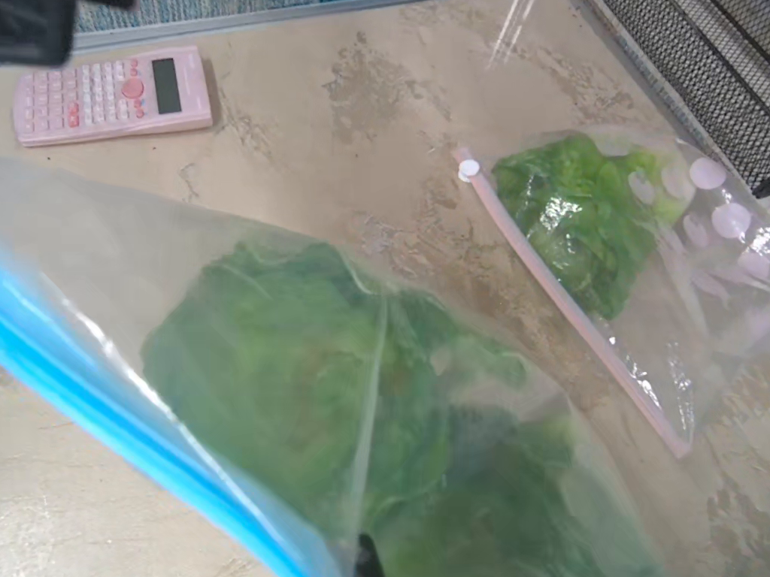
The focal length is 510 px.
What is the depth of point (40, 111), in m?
0.415
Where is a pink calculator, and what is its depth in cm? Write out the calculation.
Location: (112, 97)
Edge pixels: (11, 113), (209, 85)
Apparent span = √((209 - 11)² + (113 - 85)²) = 200 px
Physical span ≈ 16.1 cm
Distance = focal length × physical span / apparent span = 510 × 16.1 / 200 = 41.1 cm
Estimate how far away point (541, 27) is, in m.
0.575
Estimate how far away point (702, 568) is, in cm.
33.8
